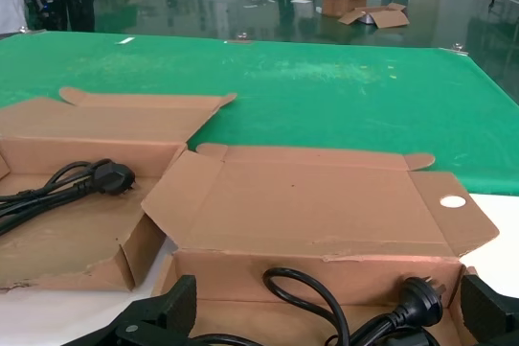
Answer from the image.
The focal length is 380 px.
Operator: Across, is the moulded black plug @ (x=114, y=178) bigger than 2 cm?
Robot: Yes.
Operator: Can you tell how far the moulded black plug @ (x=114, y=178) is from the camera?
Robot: 42.3 cm.
